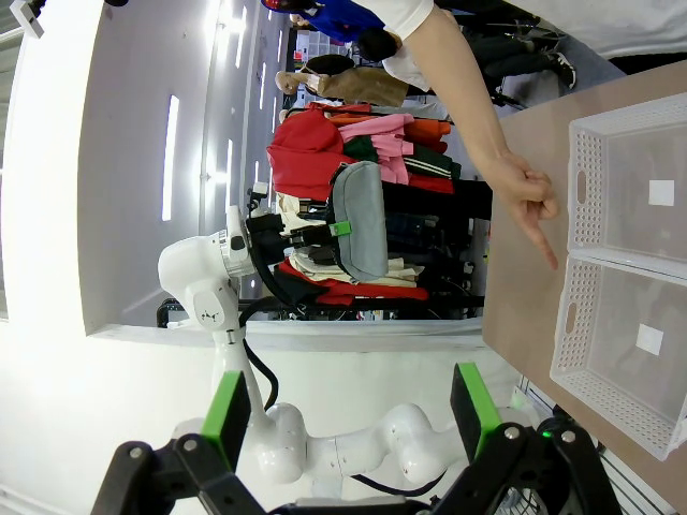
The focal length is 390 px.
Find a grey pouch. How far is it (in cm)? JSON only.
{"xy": [356, 197], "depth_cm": 68.8}
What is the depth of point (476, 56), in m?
1.622
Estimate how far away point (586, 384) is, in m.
0.518
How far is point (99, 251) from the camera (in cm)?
191.3
